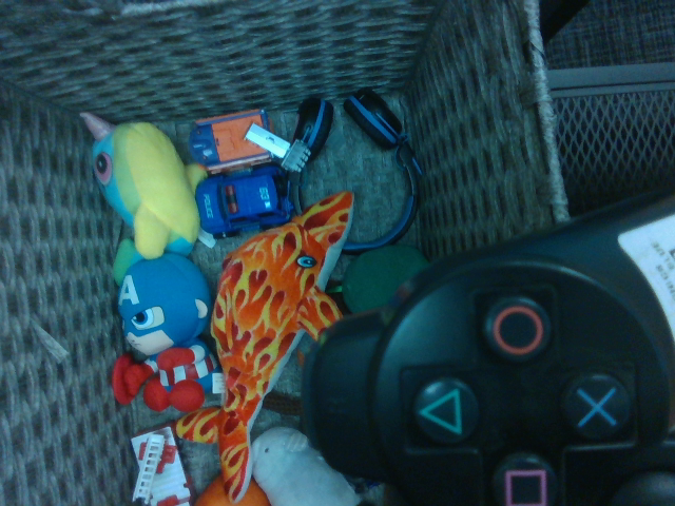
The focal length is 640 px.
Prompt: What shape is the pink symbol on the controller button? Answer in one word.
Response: Square

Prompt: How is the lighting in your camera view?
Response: Dim, with a bluish tint

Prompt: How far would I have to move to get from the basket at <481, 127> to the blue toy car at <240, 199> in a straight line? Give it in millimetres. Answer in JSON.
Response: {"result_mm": 285}

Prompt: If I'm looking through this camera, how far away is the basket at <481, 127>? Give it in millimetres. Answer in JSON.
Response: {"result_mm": 447}

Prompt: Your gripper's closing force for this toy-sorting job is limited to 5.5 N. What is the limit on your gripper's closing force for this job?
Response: Your gripper's closing force is limited to 5.5 N.

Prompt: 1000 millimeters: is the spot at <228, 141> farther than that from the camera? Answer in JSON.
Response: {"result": false}

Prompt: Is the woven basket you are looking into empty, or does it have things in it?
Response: The basket has several toys and other items in it.

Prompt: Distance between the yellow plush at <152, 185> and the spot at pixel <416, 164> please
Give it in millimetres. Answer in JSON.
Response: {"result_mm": 264}

